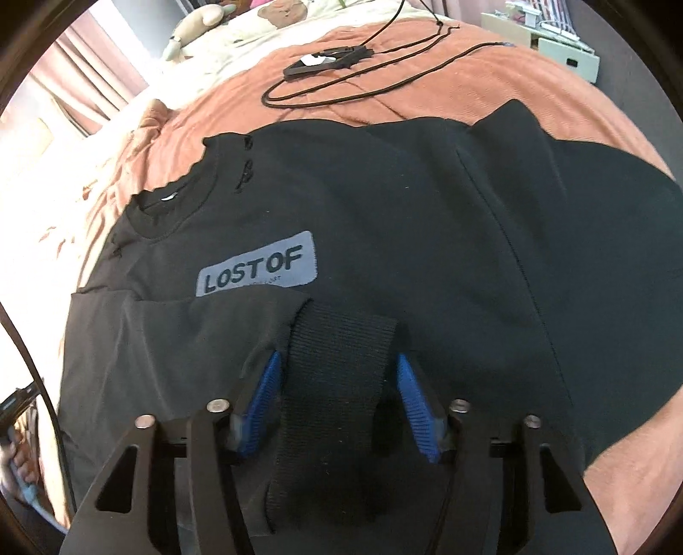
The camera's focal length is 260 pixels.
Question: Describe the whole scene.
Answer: A black long-sleeved top with a printed grey patch lies on a bed with peach-coloured covers, one sleeve folded across its front. Two black gripper jaws with blue pads reach in from the bottom, on either side of the ribbed cuff. Black cables, a plush toy and a pale green box-like item are in the background, and part of another gripper shows at the left.

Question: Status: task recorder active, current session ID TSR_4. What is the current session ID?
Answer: TSR_4

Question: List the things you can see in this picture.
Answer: A black sweatshirt, peach bedding, black cables, a plush toy, a pale green box-like item, a pink curtain, part of a hand and black grippers with blue pads.

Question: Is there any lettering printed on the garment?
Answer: Yes, there is.

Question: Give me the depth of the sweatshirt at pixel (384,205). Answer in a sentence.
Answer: Its depth is about 147mm.

